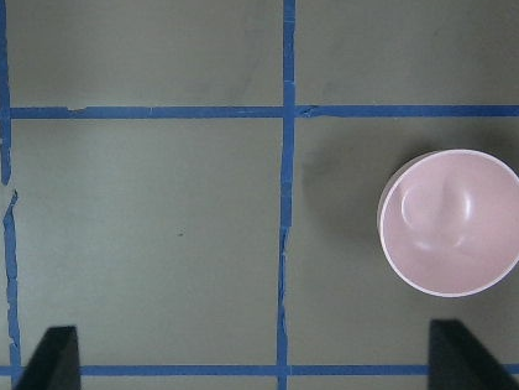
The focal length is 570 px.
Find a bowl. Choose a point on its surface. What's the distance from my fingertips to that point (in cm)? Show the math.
Where the fingertips would meet: pixel (250, 336), depth ≈ 16.0 cm
Bowl: pixel (454, 208), depth ≈ 50.3 cm
Forward = object depth − fingertip depth = 50.3 − 16.0 = 34.3 cm
Right of the fingertips ≈ 20.5 cm
Down from the fingertips ≈ 1.2 cm
Total distance = √(forward² + right² + down²) = √(34.3² + 20.5² + 1.2²) = 40.0 cm
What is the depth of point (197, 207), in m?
0.50
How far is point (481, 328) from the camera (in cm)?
52.3
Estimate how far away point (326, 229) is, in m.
0.51
